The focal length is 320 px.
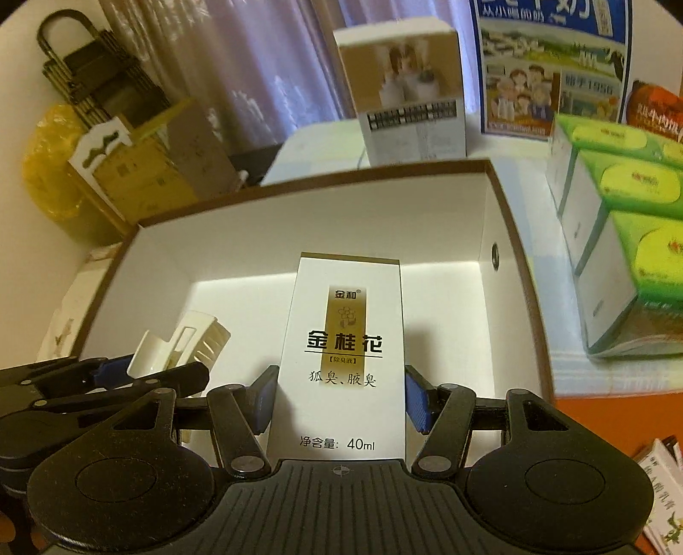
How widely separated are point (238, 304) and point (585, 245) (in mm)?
356

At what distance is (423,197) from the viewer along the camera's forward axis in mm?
234

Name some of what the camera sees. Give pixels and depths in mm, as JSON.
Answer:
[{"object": "white-and-gold deodorant carton", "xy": [346, 342], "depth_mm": 140}]

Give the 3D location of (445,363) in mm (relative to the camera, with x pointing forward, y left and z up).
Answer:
(248, -84, -55)

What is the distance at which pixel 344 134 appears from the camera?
0.49 meters

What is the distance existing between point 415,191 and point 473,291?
0.11m

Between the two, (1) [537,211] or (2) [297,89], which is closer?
(1) [537,211]

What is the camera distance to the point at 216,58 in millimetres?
1100

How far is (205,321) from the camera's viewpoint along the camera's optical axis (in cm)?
19.6

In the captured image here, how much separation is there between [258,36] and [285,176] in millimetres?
1120

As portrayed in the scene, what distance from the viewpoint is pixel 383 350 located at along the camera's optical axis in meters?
0.14

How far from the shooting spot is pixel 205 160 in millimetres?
955

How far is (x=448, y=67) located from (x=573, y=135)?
0.16m

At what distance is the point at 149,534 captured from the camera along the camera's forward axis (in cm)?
3.3

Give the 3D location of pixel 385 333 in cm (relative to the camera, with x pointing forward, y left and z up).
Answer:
(14.3, -2.0, -1.7)

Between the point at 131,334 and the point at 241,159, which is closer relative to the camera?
the point at 131,334

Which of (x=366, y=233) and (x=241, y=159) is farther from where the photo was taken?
(x=241, y=159)

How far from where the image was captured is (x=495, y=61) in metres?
0.30
